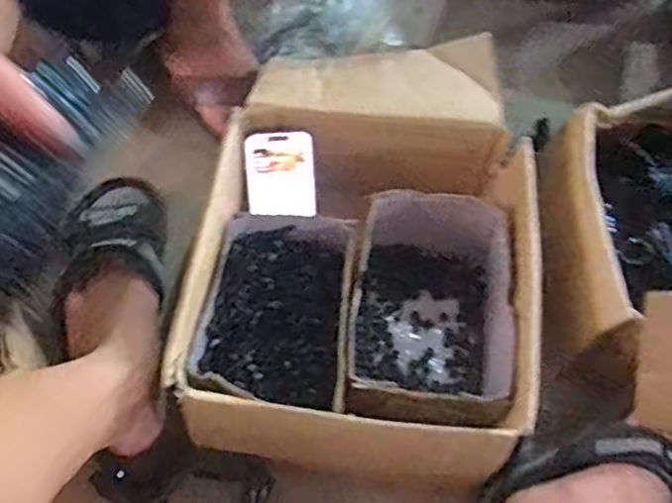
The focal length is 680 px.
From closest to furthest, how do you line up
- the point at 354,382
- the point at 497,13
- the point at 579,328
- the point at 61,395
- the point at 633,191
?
the point at 61,395
the point at 354,382
the point at 579,328
the point at 633,191
the point at 497,13

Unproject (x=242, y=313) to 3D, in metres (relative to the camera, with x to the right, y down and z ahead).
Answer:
(-0.088, 0.058, 0.641)

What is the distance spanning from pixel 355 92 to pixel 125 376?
1.184 ft

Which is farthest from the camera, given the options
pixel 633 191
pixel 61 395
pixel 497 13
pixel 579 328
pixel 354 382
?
pixel 497 13

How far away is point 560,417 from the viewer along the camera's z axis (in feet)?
2.182

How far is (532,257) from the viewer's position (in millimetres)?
625

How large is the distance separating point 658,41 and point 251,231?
2.304 ft

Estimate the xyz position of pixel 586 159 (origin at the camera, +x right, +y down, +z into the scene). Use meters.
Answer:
(0.248, -0.091, 0.673)

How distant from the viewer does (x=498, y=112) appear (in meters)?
0.713

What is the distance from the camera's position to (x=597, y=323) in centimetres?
61.9

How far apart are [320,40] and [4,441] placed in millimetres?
666

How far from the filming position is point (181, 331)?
22.48 inches

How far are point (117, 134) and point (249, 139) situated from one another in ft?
1.498

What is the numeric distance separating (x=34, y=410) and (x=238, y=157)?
322 millimetres

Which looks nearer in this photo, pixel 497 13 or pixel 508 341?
pixel 508 341

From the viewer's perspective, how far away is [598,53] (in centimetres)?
96.8

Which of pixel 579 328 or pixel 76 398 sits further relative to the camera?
pixel 579 328

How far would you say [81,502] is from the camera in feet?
1.956

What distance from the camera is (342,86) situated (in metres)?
0.711

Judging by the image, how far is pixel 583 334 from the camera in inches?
24.92

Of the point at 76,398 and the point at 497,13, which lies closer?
the point at 76,398

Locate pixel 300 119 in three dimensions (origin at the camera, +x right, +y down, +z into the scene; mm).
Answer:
(-36, -137, 704)

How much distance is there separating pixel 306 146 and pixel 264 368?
0.785ft
